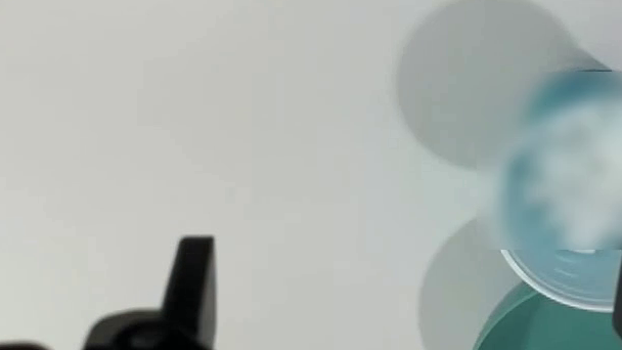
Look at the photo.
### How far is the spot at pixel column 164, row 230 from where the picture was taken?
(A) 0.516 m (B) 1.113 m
A

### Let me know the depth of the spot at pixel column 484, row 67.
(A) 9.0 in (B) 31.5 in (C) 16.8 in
C

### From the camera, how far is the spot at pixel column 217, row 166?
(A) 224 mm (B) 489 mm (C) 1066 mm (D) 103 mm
B

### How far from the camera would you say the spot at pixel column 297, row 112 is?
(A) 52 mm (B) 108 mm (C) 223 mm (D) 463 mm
D

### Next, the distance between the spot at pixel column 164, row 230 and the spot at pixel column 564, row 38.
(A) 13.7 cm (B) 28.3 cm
B

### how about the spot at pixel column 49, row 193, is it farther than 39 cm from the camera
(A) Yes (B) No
A

